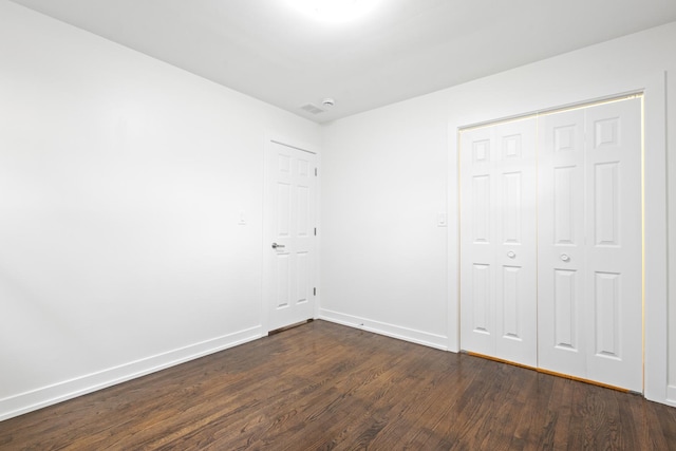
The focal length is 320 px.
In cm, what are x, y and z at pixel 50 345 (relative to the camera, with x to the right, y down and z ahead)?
(-198, 83, 217)

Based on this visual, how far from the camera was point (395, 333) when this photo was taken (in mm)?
3549

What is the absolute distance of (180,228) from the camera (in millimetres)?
2885

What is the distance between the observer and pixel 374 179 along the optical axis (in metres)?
3.80

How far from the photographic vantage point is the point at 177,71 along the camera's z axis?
9.45 ft

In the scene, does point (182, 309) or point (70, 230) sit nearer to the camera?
point (70, 230)

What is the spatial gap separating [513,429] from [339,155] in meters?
3.29

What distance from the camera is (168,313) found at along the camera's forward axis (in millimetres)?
2785

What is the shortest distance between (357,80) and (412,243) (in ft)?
5.80

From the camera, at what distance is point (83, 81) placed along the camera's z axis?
2342mm

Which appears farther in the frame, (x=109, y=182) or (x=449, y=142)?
(x=449, y=142)

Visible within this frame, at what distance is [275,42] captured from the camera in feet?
8.09

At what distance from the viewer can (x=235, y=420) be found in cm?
199

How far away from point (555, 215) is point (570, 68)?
3.96 ft

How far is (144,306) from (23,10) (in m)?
2.23

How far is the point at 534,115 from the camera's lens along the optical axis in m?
2.77

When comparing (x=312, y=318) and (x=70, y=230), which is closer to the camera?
(x=70, y=230)

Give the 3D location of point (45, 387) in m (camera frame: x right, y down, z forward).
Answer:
(-1.98, 1.10, 2.14)

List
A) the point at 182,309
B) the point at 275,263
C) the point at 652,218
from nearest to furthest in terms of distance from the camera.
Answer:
the point at 652,218
the point at 182,309
the point at 275,263

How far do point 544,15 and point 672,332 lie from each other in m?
2.33

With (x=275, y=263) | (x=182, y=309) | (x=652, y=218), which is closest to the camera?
(x=652, y=218)

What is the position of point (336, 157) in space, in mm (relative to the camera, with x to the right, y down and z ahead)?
(-21, -899, 4195)

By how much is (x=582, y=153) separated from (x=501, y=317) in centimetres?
155
